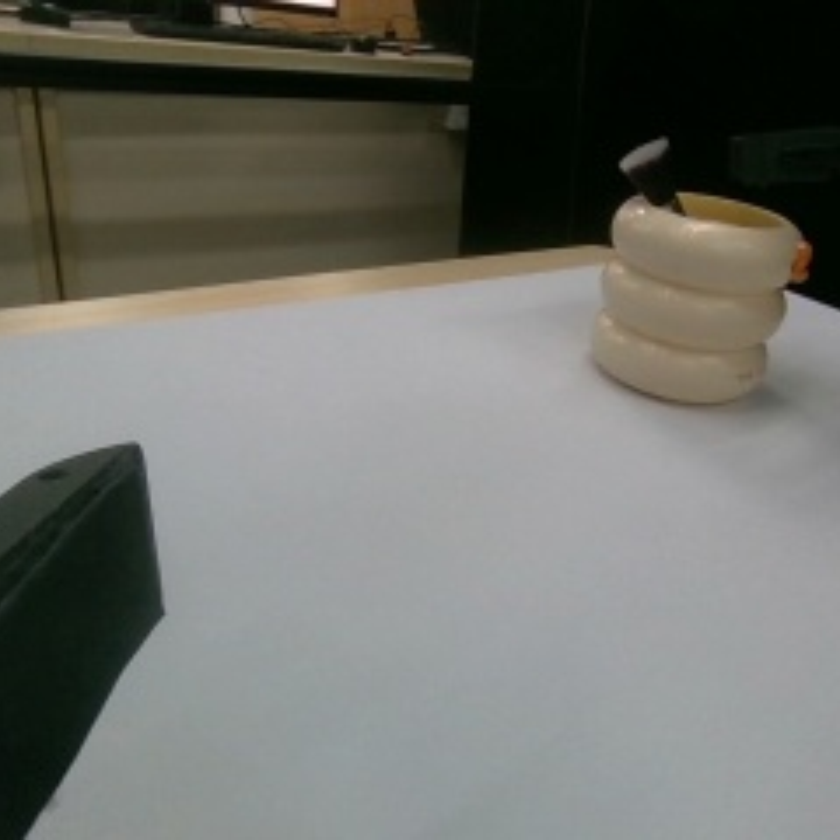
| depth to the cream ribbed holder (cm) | 39 |
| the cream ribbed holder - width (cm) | 10 |
